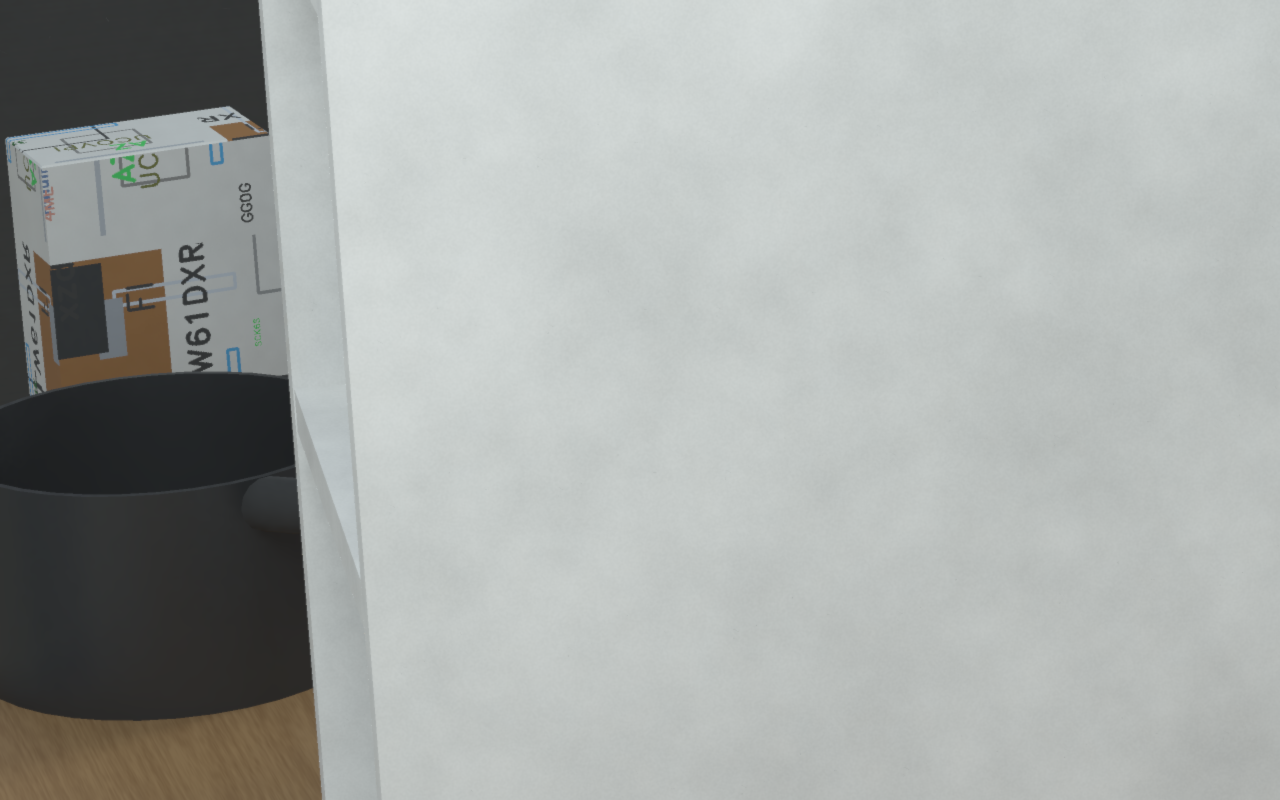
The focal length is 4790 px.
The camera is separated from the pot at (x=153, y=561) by 1.9 meters.
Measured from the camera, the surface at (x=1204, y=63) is 1.4 meters away.
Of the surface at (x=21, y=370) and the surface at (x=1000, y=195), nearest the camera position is the surface at (x=1000, y=195).
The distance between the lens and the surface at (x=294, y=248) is 1.6 meters.
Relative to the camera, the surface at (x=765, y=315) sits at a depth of 1.4 meters.
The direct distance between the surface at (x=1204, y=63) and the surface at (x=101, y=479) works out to 0.8 meters.
